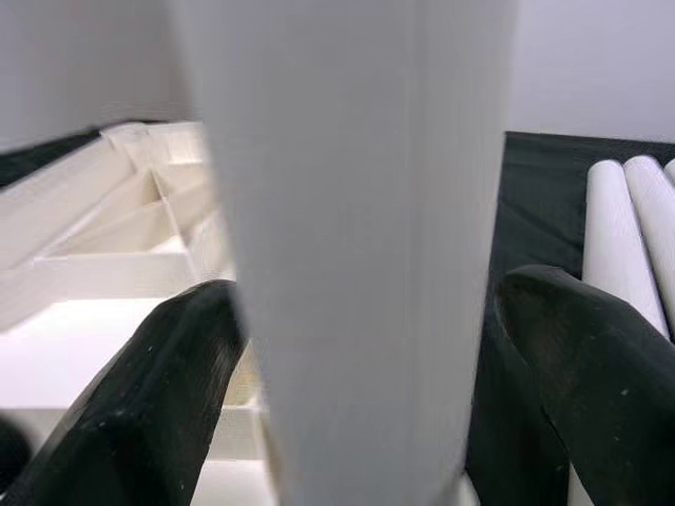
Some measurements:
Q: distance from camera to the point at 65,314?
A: 24.5 centimetres
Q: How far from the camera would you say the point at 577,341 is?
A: 7.1 centimetres
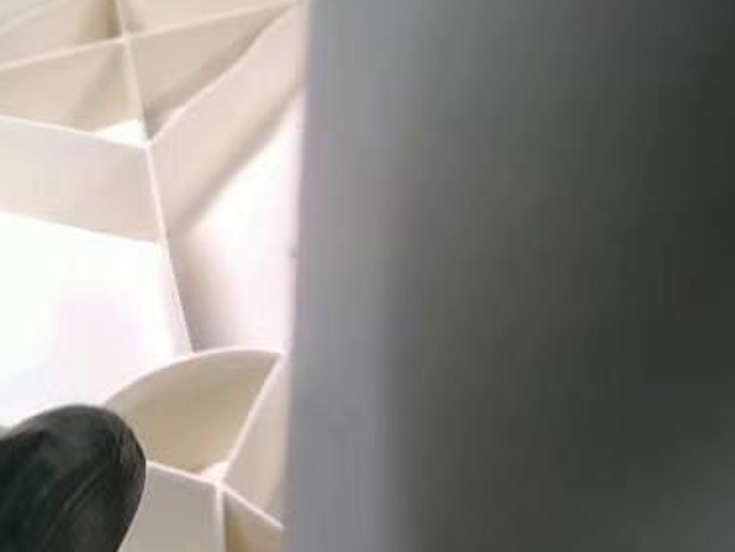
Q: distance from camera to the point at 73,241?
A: 21.8 centimetres
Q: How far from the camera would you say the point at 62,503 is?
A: 6.7 centimetres
